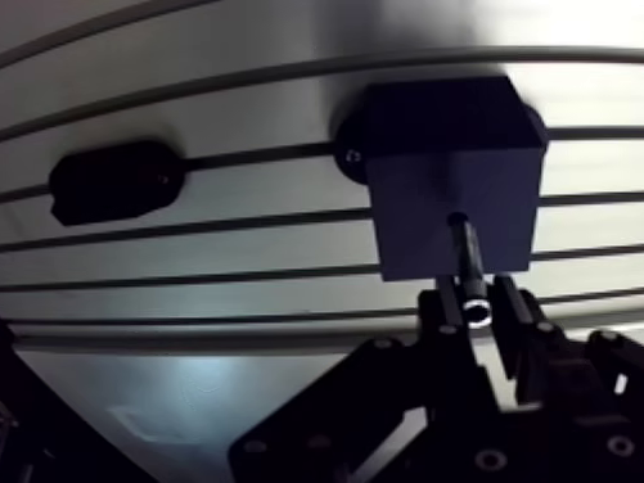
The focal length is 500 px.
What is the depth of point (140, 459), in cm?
59.9
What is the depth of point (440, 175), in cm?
20.2
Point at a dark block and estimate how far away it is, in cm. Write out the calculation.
Location: (451, 143)
Opposite edges: (368, 183), (540, 171)
Apparent size = √((540 - 368)² + (183 - 171)²) = 172 px
Real size ≈ 7.3 cm
Depth = focal length · real size / apparent size = 500 · 7.3 / 172 = 21.2 cm
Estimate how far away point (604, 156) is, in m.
0.276
